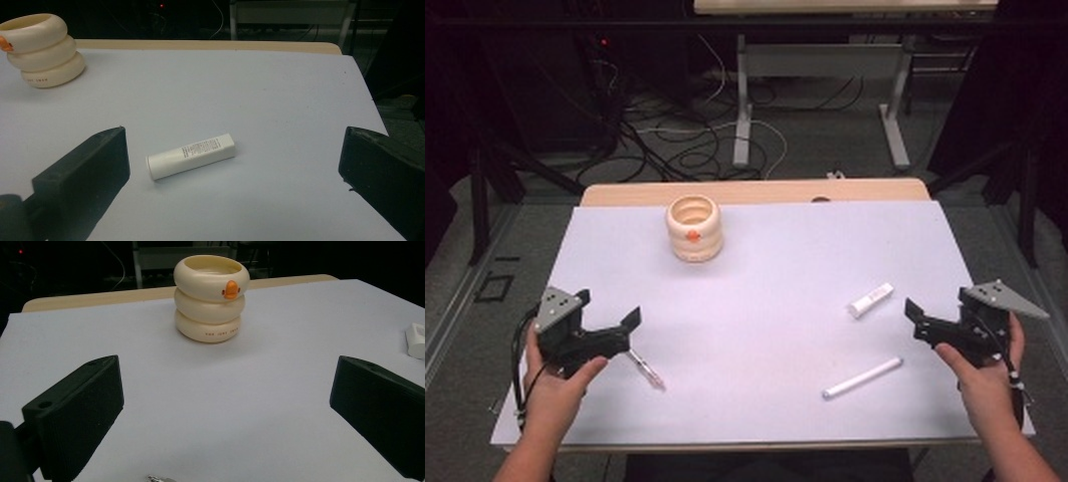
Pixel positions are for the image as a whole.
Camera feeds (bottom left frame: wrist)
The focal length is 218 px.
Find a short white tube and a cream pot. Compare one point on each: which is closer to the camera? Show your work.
Short white tube: at (416, 339), depth ~ 34.7 cm
Cream pot: at (211, 292), depth ~ 26.5 cm
Depths: 26.5 < 34.7
Closer: cream pot
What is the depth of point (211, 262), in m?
0.319
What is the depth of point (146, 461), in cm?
18.4
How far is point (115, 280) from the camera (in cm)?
163.7
